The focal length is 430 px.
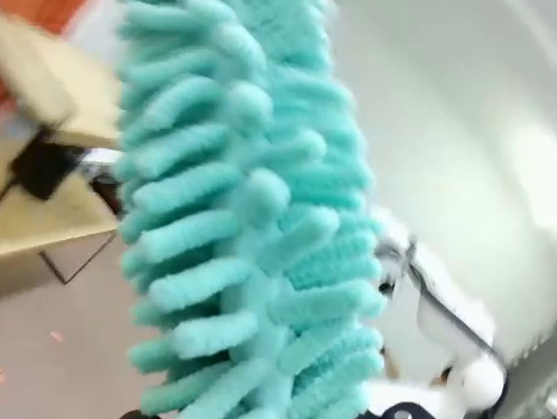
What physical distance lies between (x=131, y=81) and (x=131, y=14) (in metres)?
0.02

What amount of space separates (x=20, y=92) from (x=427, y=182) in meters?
3.43

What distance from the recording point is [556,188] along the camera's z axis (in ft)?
8.27

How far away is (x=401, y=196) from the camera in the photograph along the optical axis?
345.4cm

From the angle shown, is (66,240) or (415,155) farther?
(415,155)

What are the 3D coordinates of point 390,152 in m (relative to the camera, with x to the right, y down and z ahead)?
(0.917, -0.474, 3.445)

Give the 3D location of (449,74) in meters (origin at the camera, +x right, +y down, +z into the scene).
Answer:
(1.239, -0.988, 2.880)

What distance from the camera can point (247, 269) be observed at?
8.8cm

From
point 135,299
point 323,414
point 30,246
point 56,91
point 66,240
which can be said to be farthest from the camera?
point 135,299

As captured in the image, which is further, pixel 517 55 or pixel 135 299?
pixel 517 55

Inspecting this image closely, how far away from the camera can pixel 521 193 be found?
301.4 cm

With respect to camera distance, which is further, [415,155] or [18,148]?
[415,155]

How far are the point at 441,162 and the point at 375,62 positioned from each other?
0.99m

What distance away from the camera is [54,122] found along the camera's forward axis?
0.29m

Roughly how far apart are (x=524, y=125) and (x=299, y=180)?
2.92 metres

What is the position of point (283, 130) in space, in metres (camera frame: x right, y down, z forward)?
(0.001, -0.018, 0.098)

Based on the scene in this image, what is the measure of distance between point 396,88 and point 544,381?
2602 mm

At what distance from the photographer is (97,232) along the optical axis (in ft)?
2.08

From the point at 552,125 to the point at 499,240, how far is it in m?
1.35

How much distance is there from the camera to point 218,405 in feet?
0.26

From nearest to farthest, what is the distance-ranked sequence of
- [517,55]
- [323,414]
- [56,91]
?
[323,414] → [56,91] → [517,55]

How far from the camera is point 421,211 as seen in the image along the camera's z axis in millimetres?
3427

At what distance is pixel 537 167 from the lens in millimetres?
2621
